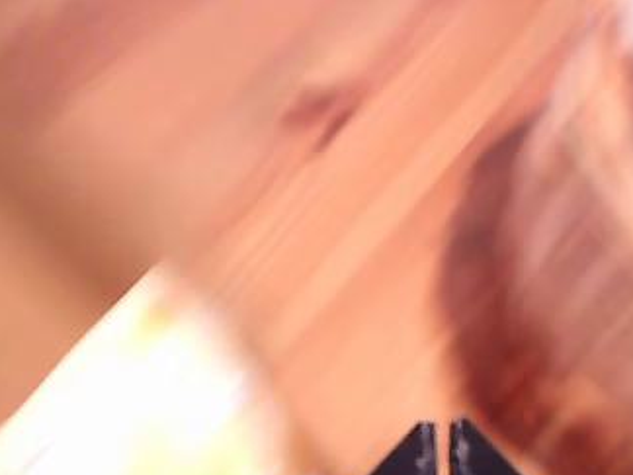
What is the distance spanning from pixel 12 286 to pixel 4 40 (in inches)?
4.69

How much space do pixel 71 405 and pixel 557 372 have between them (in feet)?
0.54

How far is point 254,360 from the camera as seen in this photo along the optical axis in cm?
32.8

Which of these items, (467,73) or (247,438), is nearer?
(247,438)

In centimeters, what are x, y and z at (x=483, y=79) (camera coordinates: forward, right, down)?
(39.0, 7.4, -7.1)

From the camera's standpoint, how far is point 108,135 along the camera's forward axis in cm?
37.6

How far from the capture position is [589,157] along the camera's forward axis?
0.771 ft

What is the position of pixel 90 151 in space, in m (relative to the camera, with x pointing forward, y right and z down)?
(0.372, -0.091, -0.035)

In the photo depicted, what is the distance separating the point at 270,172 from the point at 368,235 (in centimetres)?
4.9

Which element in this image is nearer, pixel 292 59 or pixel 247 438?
pixel 247 438

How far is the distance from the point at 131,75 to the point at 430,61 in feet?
0.43

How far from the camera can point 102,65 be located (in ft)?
1.29

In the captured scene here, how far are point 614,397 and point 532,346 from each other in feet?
0.21

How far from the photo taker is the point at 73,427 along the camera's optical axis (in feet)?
0.70

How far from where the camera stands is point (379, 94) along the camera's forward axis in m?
0.39

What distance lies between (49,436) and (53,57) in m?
0.23

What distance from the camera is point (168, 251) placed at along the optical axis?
0.35 metres

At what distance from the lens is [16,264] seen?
1.140 ft

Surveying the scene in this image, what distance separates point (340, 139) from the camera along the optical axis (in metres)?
0.38

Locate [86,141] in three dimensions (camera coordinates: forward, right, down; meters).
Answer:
(0.374, -0.093, -0.039)
